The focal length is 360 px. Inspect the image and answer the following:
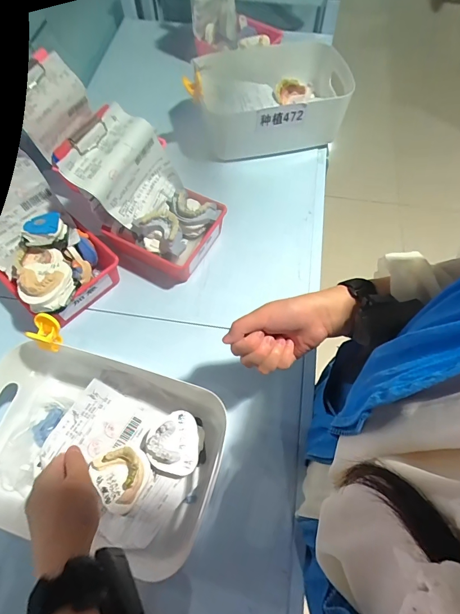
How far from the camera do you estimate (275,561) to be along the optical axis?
46.7 cm

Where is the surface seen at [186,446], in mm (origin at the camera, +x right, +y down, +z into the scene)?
(-59, 189, 491)

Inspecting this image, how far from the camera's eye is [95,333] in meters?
0.600

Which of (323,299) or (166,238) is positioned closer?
(323,299)

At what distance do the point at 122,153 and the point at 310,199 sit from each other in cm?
38.9

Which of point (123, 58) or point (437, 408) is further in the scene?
point (123, 58)

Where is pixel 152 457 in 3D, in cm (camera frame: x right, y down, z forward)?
(-10.3, 20.1, 48.4)

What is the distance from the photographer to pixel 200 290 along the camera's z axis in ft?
2.154

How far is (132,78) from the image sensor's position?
113.9 cm

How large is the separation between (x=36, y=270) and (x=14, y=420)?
0.723ft

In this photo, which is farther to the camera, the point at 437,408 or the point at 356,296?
the point at 356,296

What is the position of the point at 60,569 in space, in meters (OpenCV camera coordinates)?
(-0.127, 0.197, 0.272)

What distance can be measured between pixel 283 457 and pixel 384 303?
0.284 metres

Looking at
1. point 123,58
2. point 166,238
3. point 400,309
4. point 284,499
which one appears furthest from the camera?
point 123,58

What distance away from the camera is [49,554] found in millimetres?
282

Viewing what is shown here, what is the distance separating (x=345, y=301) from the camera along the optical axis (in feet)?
1.319

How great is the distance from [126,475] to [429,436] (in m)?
0.390

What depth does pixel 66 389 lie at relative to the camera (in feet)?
1.825

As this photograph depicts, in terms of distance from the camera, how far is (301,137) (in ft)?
2.648

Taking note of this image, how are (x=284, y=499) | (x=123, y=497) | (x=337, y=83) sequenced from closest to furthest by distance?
1. (x=123, y=497)
2. (x=284, y=499)
3. (x=337, y=83)

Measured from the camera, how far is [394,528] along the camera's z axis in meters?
0.206

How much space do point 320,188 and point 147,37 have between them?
0.689 m

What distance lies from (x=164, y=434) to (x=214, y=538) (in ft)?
0.494
